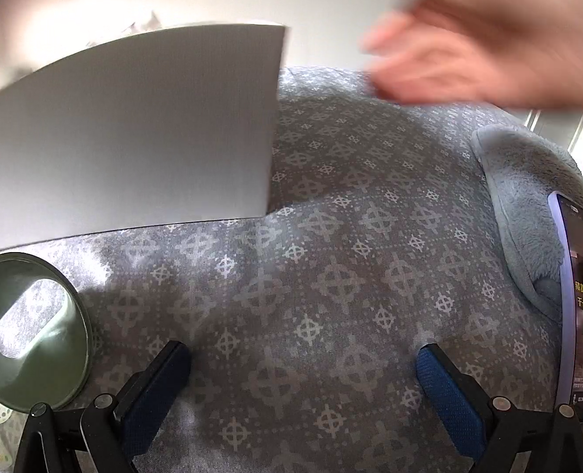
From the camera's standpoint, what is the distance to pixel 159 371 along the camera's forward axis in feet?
0.28

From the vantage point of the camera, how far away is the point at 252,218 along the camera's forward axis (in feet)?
0.54

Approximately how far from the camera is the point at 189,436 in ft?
0.28

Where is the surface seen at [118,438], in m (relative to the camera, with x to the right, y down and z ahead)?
(-0.049, 0.053, 0.049)

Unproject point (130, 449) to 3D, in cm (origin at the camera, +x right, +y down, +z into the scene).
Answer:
(-4.7, 5.8, 4.9)

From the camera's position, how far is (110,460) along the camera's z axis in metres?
0.04

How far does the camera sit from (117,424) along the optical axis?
52mm

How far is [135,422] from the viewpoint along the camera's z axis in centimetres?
5.7

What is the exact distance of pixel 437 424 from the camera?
0.09 metres

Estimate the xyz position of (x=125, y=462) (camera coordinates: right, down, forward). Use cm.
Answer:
(-3.8, 4.8, 3.6)

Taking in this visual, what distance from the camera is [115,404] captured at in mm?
60

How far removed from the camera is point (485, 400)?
2.34 inches
